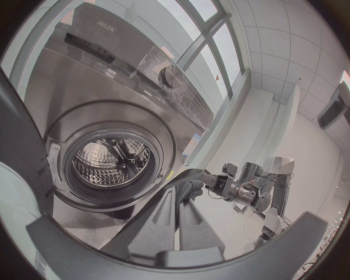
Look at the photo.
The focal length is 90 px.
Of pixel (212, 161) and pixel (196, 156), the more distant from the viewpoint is pixel (212, 161).
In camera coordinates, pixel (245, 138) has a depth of 6.6 feet.
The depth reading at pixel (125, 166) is 1.9 feet.
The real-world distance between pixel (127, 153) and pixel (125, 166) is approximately 0.3 feet.
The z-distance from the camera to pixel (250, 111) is 6.6 feet.
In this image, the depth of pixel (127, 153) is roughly 1.9 feet.
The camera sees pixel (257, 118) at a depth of 6.2 feet.
